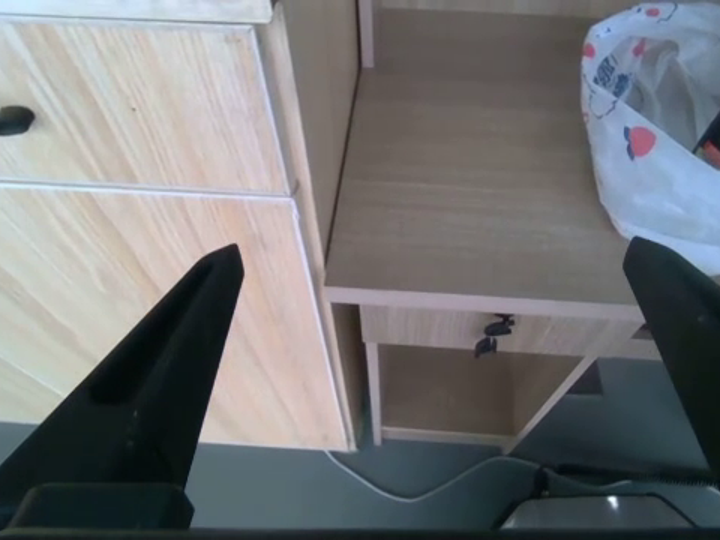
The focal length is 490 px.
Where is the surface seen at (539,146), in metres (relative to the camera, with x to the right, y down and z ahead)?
(0.201, -0.138, 0.541)

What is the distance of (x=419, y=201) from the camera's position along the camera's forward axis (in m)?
0.499

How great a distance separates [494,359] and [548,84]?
1.966 feet

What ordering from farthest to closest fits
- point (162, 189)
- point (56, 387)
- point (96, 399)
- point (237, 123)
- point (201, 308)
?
point (56, 387) > point (162, 189) > point (237, 123) > point (201, 308) > point (96, 399)

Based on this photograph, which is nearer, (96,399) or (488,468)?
(96,399)

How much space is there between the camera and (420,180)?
1.688 ft

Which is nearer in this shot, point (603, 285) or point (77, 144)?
point (77, 144)

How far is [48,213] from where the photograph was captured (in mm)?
401

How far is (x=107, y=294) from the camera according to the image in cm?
50.7

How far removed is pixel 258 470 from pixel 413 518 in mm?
335

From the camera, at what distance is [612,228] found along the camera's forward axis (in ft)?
1.556

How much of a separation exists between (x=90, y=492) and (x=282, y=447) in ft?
3.490

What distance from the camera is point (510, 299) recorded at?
43.3 cm

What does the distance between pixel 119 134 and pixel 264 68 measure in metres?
0.115

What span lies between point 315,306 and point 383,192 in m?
0.135

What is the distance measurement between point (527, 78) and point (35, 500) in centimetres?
65.7

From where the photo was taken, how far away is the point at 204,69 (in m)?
0.277

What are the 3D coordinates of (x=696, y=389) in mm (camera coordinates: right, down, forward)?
(69, 25, 97)

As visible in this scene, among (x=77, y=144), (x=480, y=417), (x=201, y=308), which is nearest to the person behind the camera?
(x=201, y=308)

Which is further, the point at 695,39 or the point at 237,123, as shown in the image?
the point at 695,39

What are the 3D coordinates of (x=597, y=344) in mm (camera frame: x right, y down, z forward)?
(263, 82, 528)

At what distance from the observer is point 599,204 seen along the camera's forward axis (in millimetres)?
492

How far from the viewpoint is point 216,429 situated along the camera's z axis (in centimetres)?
92.3
